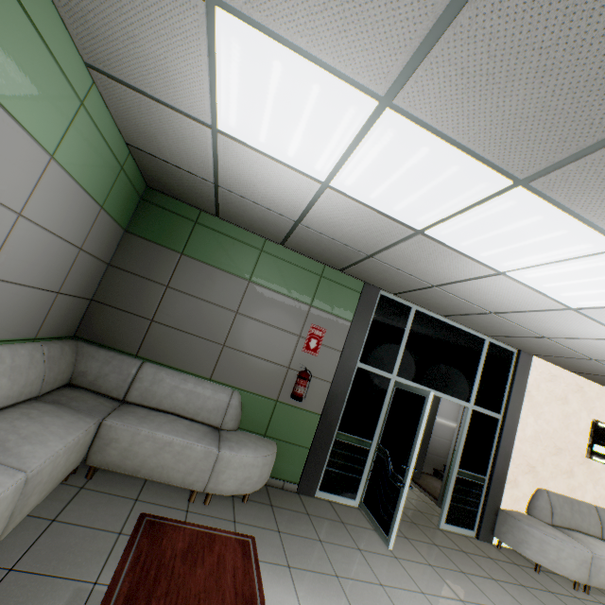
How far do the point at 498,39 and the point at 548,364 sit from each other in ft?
20.8

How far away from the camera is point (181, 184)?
3711mm

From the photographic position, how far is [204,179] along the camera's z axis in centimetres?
337

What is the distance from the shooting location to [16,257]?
234cm

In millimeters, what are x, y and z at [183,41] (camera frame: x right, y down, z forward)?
(-685, -1509, 1746)

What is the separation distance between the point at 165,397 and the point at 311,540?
91.9 inches

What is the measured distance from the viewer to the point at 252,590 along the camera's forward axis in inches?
66.4

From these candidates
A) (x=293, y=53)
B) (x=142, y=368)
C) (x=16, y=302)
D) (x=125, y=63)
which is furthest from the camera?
(x=142, y=368)

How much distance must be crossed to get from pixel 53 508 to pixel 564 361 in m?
7.21

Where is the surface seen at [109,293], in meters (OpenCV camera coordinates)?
(-2.53, -0.12, 3.96)

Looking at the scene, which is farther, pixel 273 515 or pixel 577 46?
pixel 273 515

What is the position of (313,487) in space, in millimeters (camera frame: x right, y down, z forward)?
(159, 2697, 4414)

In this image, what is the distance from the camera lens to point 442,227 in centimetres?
264

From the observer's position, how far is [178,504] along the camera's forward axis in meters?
3.11

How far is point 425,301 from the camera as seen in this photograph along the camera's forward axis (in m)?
4.74

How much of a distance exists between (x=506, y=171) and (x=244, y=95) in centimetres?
173

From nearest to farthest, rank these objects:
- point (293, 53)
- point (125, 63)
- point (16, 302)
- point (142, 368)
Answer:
point (293, 53)
point (125, 63)
point (16, 302)
point (142, 368)

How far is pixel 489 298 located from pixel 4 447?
4758 mm

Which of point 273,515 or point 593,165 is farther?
point 273,515

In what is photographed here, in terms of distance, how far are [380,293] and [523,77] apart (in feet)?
12.4

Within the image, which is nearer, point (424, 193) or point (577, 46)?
point (577, 46)

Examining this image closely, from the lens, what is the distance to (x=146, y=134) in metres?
2.87

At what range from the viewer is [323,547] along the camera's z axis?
326 cm
